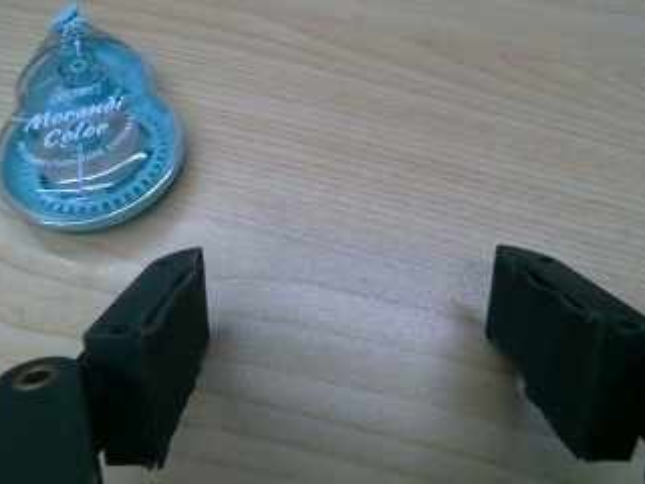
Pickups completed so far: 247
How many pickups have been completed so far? So far, 247 pickups have been completed.
Is the distance from the camera to point <226, 89> smaller than the distance from the camera to point <132, 390>? No
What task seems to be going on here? Possibly getting ready to pick up the blue item
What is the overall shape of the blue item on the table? Rounded, like a gourd or pear
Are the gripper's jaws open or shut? Open
Say the depth of point <261, 273>. [centimetres] Roughly 11.5 centimetres
Guess how far point <123, 180> is from the lens. [centimetres] Roughly 11.9 centimetres
Give me the depth of the dispenser at pixel <91, 136>. [centimetres] Roughly 11.5 centimetres
